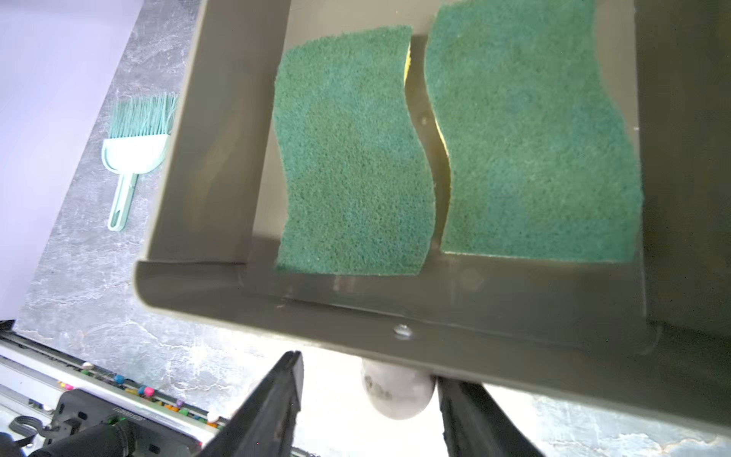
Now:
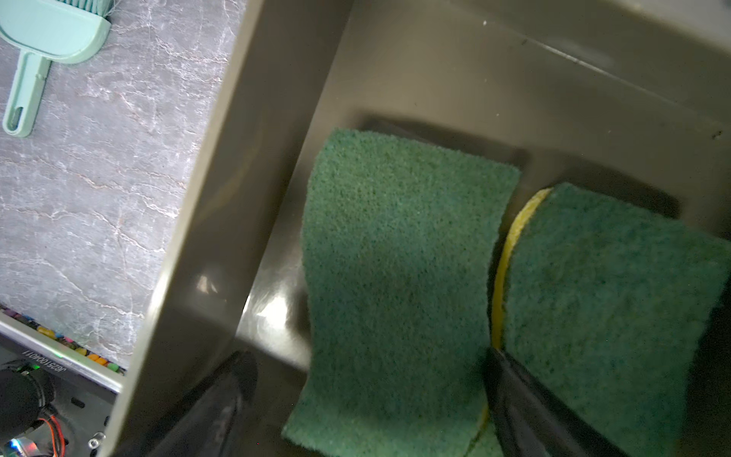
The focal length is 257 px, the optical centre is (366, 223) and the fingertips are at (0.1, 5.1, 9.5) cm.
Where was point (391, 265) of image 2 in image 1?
[332, 109]
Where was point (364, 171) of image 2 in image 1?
[306, 62]
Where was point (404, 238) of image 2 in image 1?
[336, 89]
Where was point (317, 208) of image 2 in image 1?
[281, 99]
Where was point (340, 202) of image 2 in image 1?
[294, 85]
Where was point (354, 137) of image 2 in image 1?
[298, 48]
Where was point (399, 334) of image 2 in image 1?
[345, 155]
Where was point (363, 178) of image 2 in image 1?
[306, 66]
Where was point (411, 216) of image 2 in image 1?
[340, 75]
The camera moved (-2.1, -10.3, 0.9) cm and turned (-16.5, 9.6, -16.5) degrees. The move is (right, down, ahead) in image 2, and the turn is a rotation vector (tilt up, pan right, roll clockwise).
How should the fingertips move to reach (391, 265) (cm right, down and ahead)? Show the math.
Match in image 1: (332, 109)
Lens distortion: small
Without the rotation = (332, 109) rotated by (16.5, -9.6, 16.5) degrees = (330, -14)
Shift in y = -14 - 265 = -279 px
Pixels from centre = -14 - 223 = -237 px
Depth = (focal length * move down - pixels from centre * move ahead) / shift = (257 * (-10.3) - (-237) * 0.9) / (-279) = (-2647.1 - (-213.3)) / (-279) = -2433.8 / (-279) = 8.7 cm
Right of the camera = (x - centre x) * depth / focal length = (391 - 366) * 8.7 / 257 = 0.8 cm
Down from the camera = (y - centre y) * depth / focal length = (265 - 223) * 8.7 / 257 = 1.4 cm
From the fingertips = (right, down, depth) - fingertips = (0.8, 1.4, 8.7) - (0.1, 5.1, 9.5) = (0.7, -3.7, -0.8) cm
If I closed now, would that point be between the fingertips? no
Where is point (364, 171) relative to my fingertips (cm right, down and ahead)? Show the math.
Match in image 1: (306, 62)
Lens distortion: small
Without the rotation = (306, 62) rotated by (16.5, -9.6, 16.5) degrees = (313, -103)
Shift in y = -103 - 171 = -274 px
Pixels from centre = -103 - 223 = -326 px
Depth = (focal length * move down - pixels from centre * move ahead) / shift = (257 * (-10.3) - (-326) * 0.9) / (-274) = (-2647.1 - (-293.4)) / (-274) = -2353.7 / (-274) = 8.6 cm
Right of the camera = (x - centre x) * depth / focal length = (364 - 366) * 8.6 / 257 = -0.1 cm
Down from the camera = (y - centre y) * depth / focal length = (171 - 223) * 8.6 / 257 = -1.7 cm
From the fingertips = (right, down, depth) - fingertips = (-0.1, -1.7, 8.6) - (0.1, 5.1, 9.5) = (-0.2, -6.8, -0.9) cm
If I closed now, would that point be between the fingertips? no
